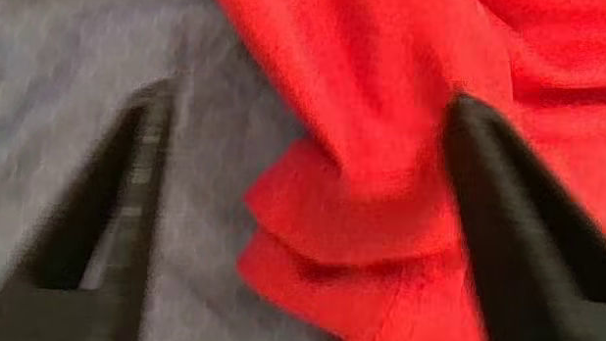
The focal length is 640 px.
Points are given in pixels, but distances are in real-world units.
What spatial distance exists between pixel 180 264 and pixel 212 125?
37 mm

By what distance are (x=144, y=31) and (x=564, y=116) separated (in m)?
0.119

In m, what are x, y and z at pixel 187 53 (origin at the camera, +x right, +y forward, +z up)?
(-0.032, 0.171, 0.032)

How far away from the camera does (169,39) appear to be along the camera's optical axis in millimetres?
171

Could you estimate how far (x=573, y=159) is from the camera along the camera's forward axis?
181mm

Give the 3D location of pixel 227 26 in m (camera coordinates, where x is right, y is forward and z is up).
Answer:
(-0.022, 0.175, 0.040)

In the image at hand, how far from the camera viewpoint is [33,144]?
16.0cm

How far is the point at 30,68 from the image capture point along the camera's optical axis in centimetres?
16.3

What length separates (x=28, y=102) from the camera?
0.161 meters

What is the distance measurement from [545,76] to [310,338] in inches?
3.69

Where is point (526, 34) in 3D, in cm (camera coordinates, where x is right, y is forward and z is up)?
(6.1, 17.6, 3.7)

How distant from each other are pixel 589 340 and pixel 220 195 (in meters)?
0.106

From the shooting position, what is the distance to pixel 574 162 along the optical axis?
0.181 metres

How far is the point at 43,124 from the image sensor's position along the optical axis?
161mm

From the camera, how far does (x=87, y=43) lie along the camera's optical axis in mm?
167

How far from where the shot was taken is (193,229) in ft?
0.541

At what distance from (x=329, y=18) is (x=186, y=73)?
2.09 inches

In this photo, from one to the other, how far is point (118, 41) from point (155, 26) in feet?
0.036
